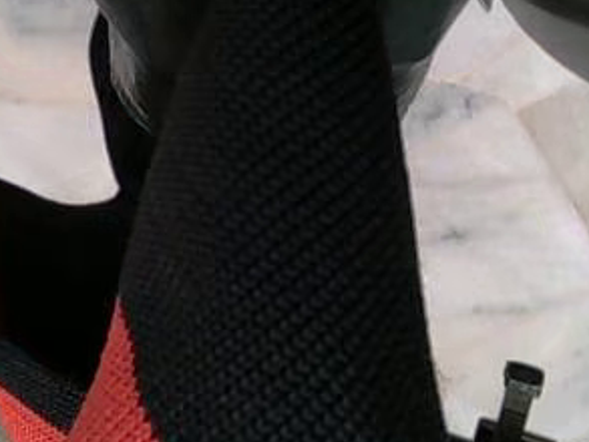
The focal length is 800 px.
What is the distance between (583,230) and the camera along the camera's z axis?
1.142 m

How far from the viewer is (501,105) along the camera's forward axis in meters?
1.013

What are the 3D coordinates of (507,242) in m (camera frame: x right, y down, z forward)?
(0.293, 0.028, 1.153)

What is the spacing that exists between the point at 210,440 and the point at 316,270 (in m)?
0.015

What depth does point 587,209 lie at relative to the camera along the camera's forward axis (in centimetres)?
112.3

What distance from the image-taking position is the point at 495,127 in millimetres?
1034

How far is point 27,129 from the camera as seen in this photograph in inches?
39.16

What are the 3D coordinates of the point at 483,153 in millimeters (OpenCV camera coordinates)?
(240, -88, 1058)

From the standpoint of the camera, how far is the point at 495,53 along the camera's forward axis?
96.8cm

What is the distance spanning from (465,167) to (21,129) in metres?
0.577

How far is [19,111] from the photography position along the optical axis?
979mm

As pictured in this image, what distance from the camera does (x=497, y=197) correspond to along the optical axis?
1.105 meters

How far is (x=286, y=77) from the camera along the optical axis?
0.185 ft

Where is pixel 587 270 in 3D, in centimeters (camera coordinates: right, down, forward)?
(41.3, 6.9, 118.9)
